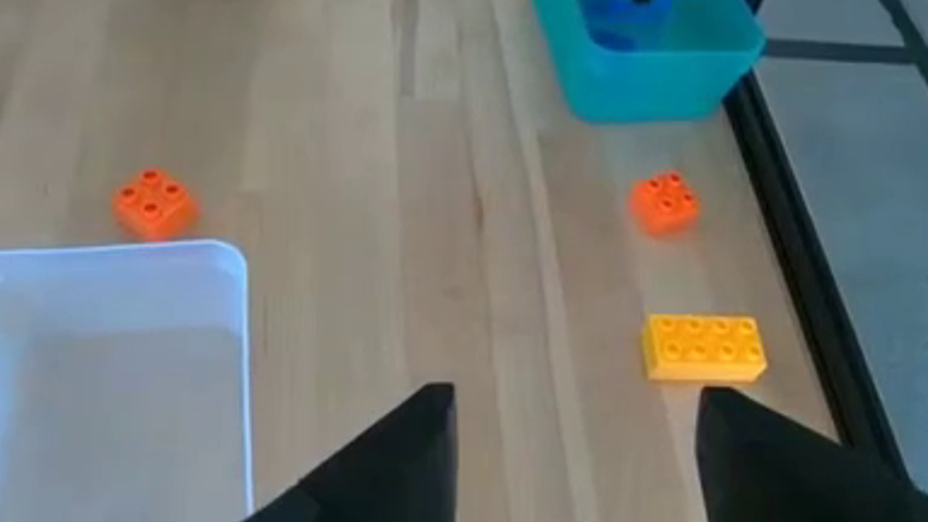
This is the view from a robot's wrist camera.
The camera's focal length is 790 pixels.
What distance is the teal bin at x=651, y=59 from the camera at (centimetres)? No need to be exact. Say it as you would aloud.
fifty centimetres
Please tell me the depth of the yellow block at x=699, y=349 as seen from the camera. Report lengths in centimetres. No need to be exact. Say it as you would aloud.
forty-four centimetres
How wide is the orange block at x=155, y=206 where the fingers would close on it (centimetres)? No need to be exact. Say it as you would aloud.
four centimetres
